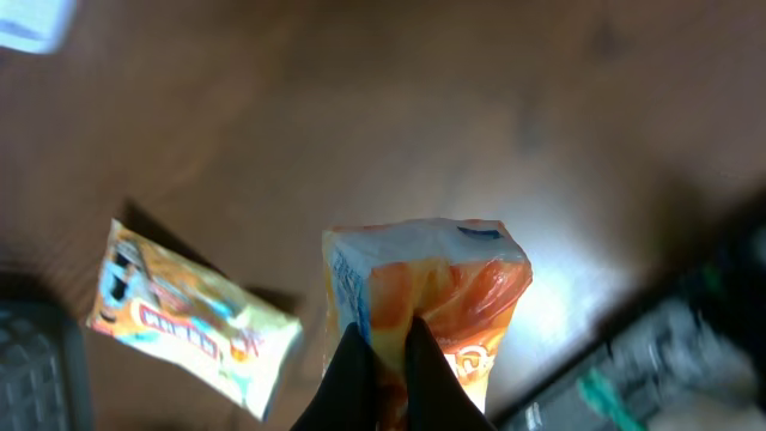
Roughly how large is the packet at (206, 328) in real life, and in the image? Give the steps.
Actual size: about 19.7 cm
Endpoints: (100, 271), (279, 368)
Size in pixels = sqrt((279 - 100)^2 + (368 - 271)^2) = 204 px
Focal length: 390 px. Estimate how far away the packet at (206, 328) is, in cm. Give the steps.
Distance from the camera = focal length * actual size / size in pixels = 390 * 19.7 / 204 = 37.7 cm
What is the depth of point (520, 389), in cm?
37.9
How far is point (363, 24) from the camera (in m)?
0.332
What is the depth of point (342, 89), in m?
0.345
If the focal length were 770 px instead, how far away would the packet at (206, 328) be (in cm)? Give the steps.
Distance from the camera = focal length * actual size / size in pixels = 770 * 19.7 / 204 = 74.4 cm
